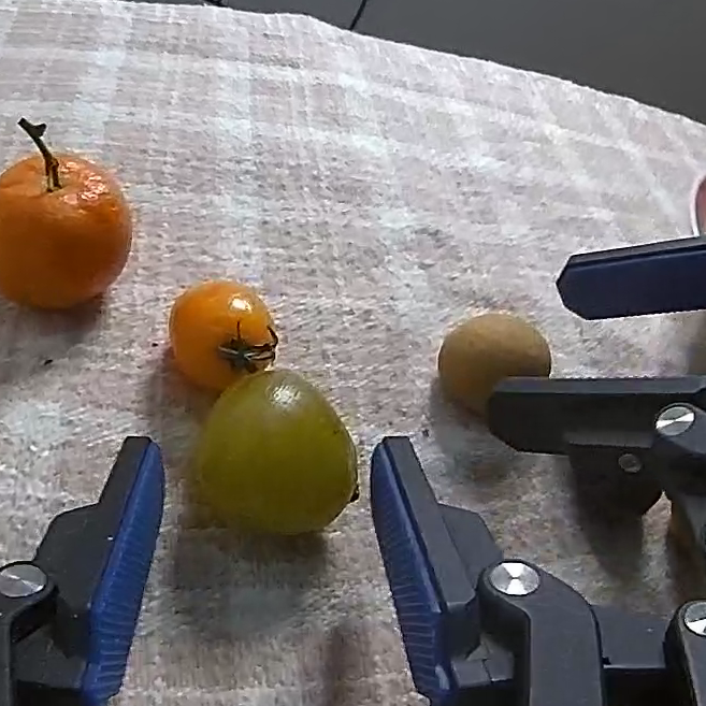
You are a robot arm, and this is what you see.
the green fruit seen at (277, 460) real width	1 in
